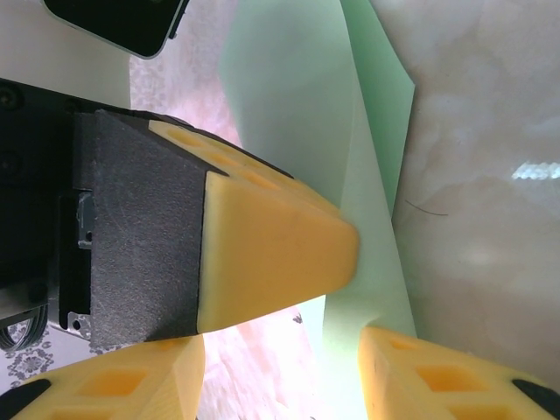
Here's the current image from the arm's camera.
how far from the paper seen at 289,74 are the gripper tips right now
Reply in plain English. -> Something like 108 mm.
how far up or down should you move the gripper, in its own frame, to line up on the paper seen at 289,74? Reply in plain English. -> Move 62 mm up.
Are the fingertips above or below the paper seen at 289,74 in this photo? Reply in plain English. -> The fingertips appear below the paper seen at 289,74 in the photo.
